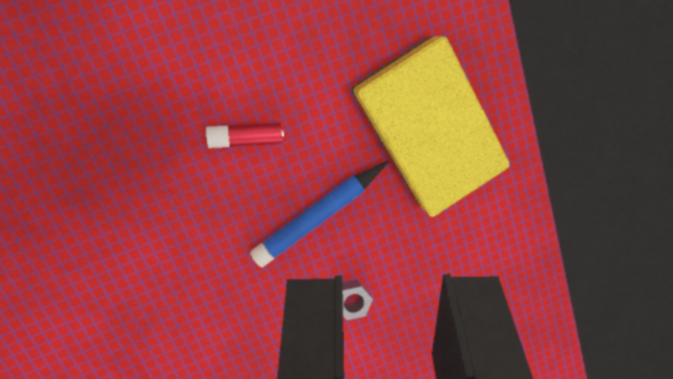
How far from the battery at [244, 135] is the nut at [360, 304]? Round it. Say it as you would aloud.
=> Sixteen centimetres.
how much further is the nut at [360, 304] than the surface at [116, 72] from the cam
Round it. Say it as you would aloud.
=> Seven centimetres.
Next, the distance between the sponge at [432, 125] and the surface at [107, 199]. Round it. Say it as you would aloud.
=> Twenty-three centimetres.
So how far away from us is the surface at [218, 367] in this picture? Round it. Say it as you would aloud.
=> Forty-three centimetres.
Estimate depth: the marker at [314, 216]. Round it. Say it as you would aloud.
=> Forty centimetres.
